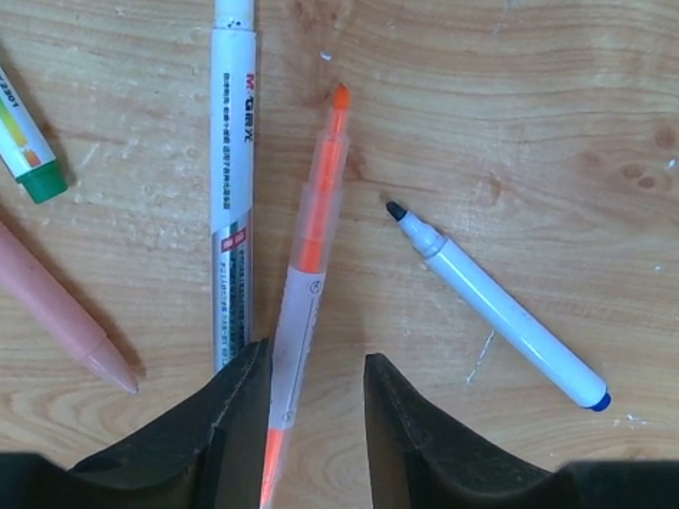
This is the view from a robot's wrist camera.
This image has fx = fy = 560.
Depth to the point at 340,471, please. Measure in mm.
173 mm
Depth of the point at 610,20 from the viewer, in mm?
136 mm
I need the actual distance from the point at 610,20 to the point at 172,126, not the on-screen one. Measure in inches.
4.2 in
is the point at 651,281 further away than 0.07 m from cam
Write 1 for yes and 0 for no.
1
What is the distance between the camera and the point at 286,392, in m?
0.155 m
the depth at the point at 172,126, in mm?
138 mm
